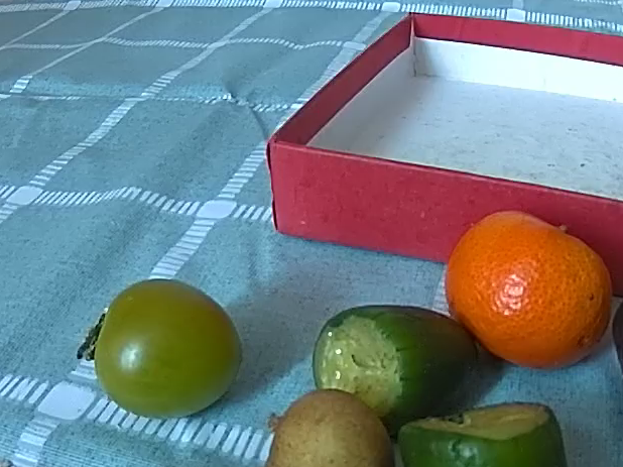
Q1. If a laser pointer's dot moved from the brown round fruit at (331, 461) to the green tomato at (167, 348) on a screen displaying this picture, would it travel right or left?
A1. Left

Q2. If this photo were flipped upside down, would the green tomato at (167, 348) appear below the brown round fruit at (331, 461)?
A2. Yes

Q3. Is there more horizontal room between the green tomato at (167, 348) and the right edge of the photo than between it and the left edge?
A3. Yes

